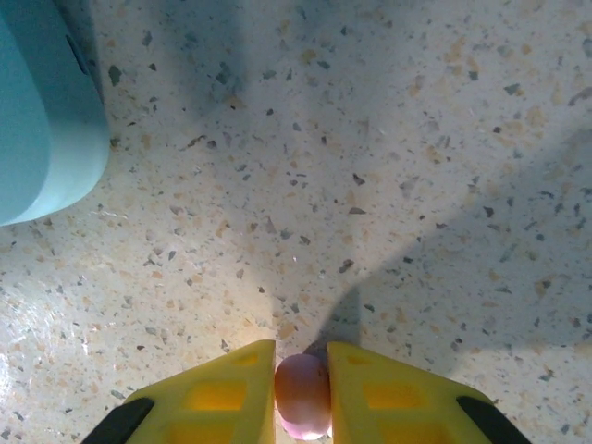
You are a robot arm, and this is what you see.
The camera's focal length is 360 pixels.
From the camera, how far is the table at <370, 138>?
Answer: 8.3 cm
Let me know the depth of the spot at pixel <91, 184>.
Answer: 8.7 cm
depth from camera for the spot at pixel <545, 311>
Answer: 8.8 cm
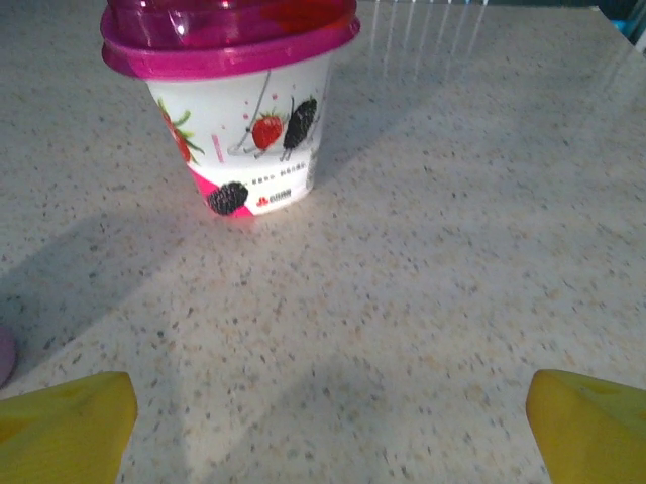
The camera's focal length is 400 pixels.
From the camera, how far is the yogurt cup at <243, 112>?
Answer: 15.6 cm
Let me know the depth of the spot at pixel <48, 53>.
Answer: 32.4 cm
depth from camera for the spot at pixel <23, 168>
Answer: 23.8 cm
